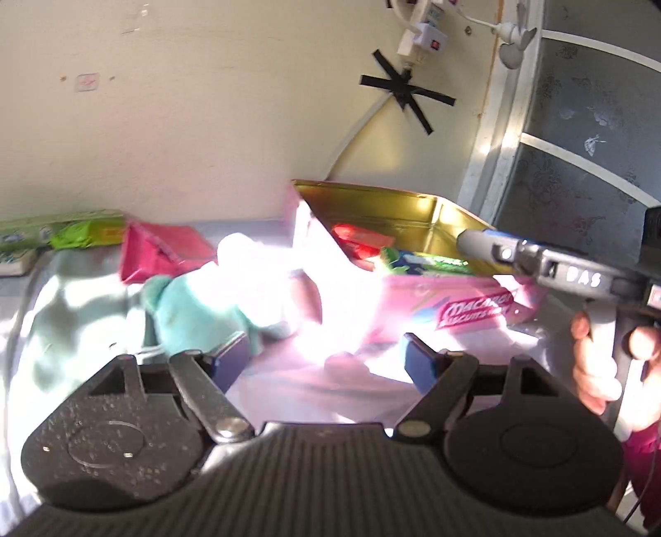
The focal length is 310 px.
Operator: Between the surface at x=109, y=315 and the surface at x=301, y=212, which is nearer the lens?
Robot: the surface at x=109, y=315
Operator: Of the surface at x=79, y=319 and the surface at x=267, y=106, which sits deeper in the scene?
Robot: the surface at x=267, y=106
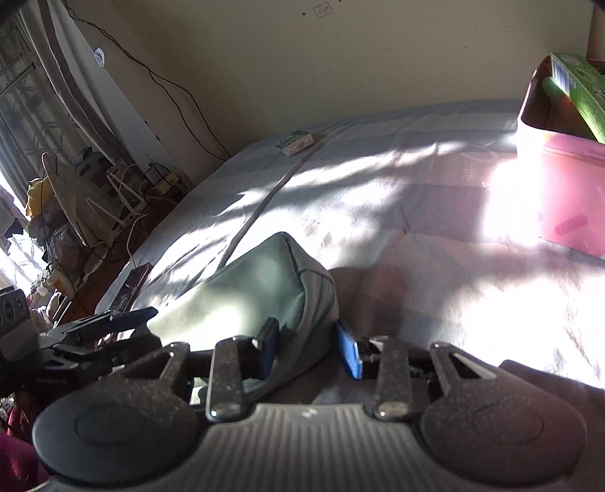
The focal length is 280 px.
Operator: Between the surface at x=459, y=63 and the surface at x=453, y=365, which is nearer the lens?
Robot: the surface at x=453, y=365
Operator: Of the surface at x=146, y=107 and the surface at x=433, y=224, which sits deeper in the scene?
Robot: the surface at x=146, y=107
